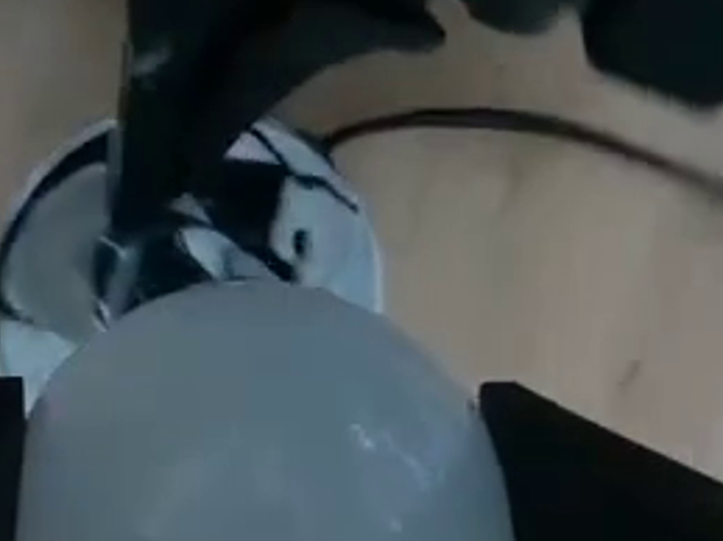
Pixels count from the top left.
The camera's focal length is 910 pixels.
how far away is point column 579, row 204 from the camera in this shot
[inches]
I'd estimate 10.5 inches.
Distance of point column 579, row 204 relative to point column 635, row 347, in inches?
I'd say 1.8 inches.
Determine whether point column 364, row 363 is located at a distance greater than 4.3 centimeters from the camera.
yep
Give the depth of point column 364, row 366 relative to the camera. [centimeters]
Point column 364, row 366 sits about 9.7 centimeters away.
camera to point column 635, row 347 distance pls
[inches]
I'd say 11.1 inches.
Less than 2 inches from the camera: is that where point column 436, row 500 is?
nope
